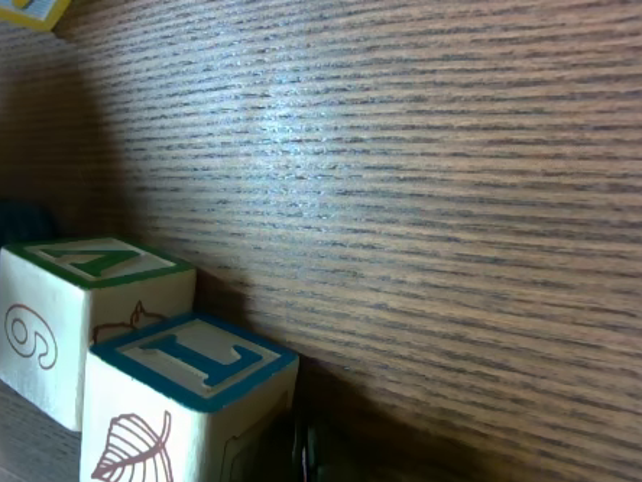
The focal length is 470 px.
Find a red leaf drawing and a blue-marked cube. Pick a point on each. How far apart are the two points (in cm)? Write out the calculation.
Red leaf drawing: at (133, 463), depth ~ 8.2 cm
Blue-marked cube: at (188, 381), depth ~ 8.2 cm
Offset in the image plane ~ 1.7 cm
Depth offset = 8.2 - 8.2 = 0.0 cm
Total distance = sqrt(offset in the image plane**2 + depth offset**2) = sqrt(1.7**2 + 0.0**2) = 1.7 cm
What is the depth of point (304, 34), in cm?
8.8
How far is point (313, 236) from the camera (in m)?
0.092
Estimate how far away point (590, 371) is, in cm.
7.2
